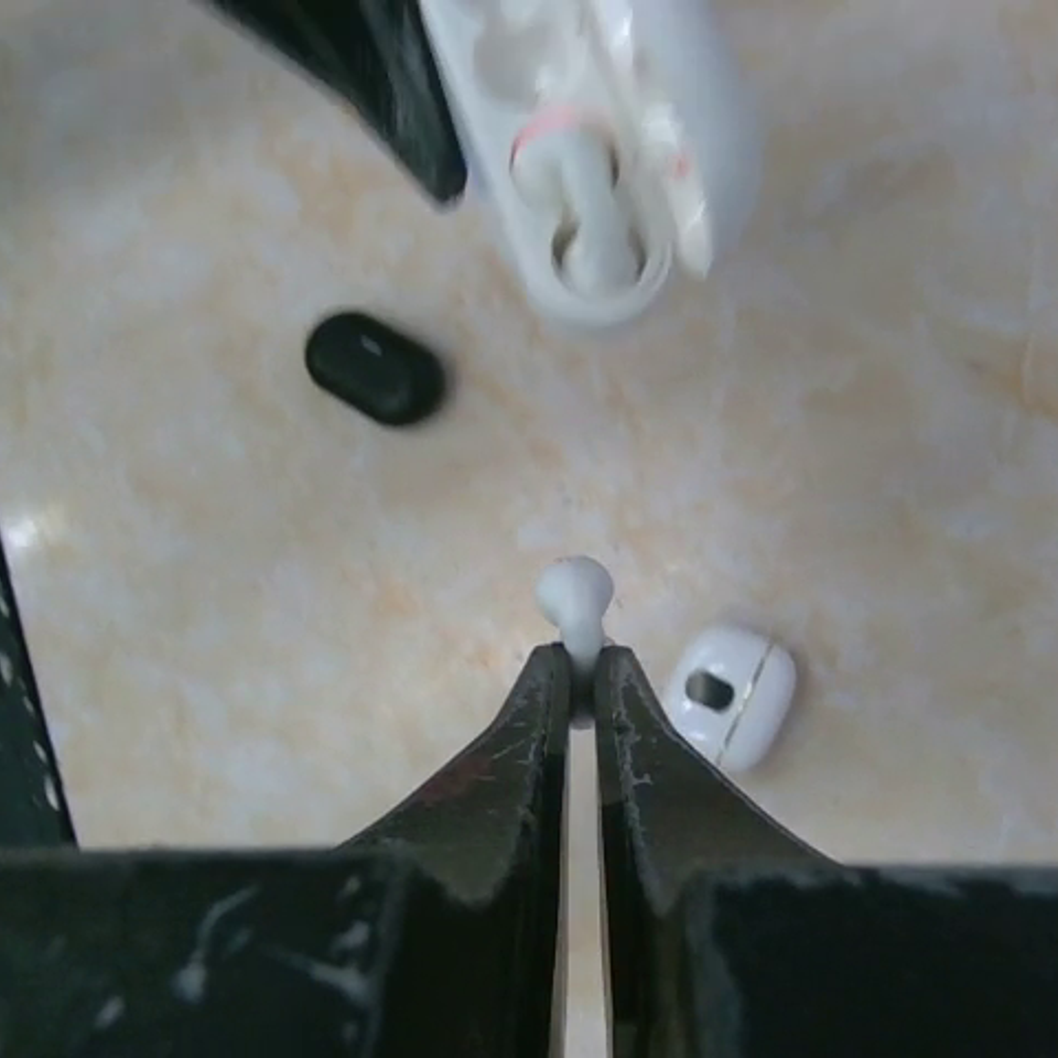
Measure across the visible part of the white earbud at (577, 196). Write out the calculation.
True size ~ 2.5 cm
Endpoints: (545, 130), (623, 290)
Size in pixels = sqrt((623 - 545)**2 + (290 - 130)**2) = 178 px
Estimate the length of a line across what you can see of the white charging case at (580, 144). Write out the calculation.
True size ~ 4.3 cm
Endpoints: (471, 176), (746, 96)
Size in pixels = sqrt((746 - 471)**2 + (176 - 96)**2) = 286 px
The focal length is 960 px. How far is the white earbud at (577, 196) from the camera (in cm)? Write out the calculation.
Depth = focal length * true size / size in pixels = 960 * 2.5 / 178 = 13.5 cm
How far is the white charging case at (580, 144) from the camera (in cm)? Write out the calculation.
Depth = focal length * true size / size in pixels = 960 * 4.3 / 286 = 14.4 cm
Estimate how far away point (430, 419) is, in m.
0.417
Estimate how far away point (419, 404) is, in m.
0.402
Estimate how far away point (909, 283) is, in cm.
38.5
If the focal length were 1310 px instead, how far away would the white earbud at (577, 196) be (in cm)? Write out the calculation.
Depth = focal length * true size / size in pixels = 1310 * 2.5 / 178 = 18.4 cm
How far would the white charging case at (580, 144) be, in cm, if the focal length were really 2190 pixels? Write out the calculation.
Depth = focal length * true size / size in pixels = 2190 * 4.3 / 286 = 32.9 cm
